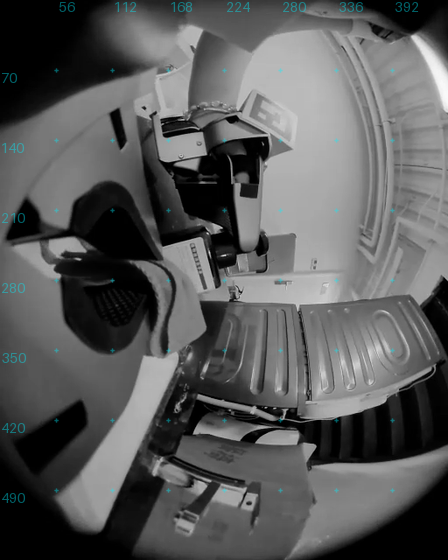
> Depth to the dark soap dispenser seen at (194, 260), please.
The depth of the dark soap dispenser seen at (194, 260) is 5.1 inches.
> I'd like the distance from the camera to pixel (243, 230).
From where the picture was taken, pixel (243, 230) is about 5.3 inches away.
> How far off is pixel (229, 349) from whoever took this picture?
From the lens, pixel (229, 349) is about 21.8 inches away.
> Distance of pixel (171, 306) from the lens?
The range from the camera to pixel (171, 306) is 3.6 inches.
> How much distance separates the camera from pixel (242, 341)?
The camera sees pixel (242, 341) at a depth of 22.6 inches.
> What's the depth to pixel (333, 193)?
Seen from the camera, pixel (333, 193) lies at a depth of 51.9 inches.
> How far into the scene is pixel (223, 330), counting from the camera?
Looking through the camera, pixel (223, 330) is about 25.5 inches away.
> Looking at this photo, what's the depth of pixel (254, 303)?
From the viewpoint of this photo, pixel (254, 303) is 29.6 inches away.
